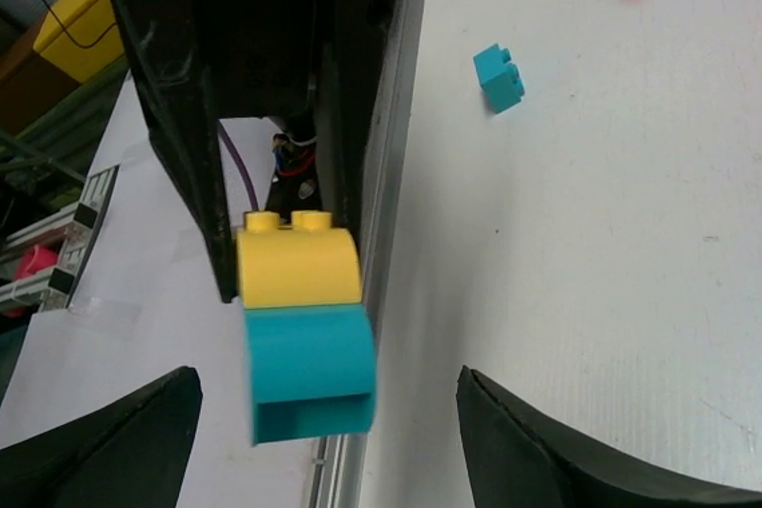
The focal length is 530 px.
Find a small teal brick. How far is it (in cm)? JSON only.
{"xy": [499, 76], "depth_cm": 36.2}
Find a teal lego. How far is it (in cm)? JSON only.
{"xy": [310, 369], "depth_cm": 12.7}
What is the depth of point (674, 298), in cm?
26.9
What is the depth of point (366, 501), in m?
0.335
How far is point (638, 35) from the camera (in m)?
0.339
